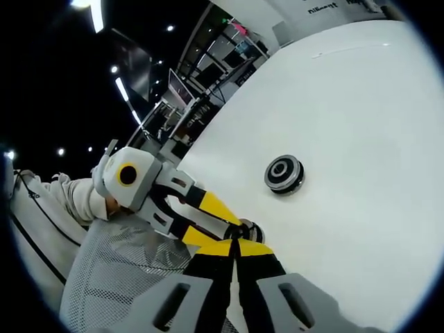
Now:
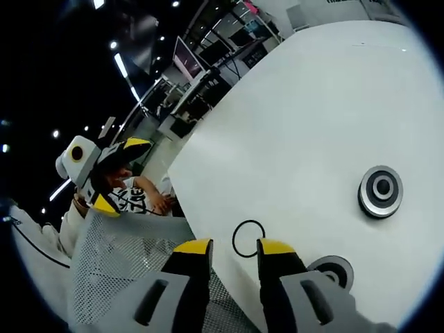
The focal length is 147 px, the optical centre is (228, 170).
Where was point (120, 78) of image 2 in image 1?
[121, 102]
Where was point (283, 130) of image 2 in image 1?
[238, 145]
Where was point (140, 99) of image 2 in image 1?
[141, 122]
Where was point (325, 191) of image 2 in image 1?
[252, 181]
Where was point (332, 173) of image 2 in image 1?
[259, 169]
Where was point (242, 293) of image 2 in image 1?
hidden
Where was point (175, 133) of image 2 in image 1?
[177, 155]
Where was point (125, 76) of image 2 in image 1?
[126, 100]
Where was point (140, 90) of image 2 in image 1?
[141, 114]
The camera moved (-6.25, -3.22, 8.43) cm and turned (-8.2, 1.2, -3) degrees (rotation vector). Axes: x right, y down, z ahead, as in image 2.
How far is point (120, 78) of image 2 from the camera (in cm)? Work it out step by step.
Match in image 1: (121, 102)
Lens distortion: too large to triangulate
Depth by eye: about 264.1 cm
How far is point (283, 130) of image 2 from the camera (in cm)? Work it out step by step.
Match in image 1: (238, 145)
Lens distortion: too large to triangulate
Depth by eye: about 20.1 cm
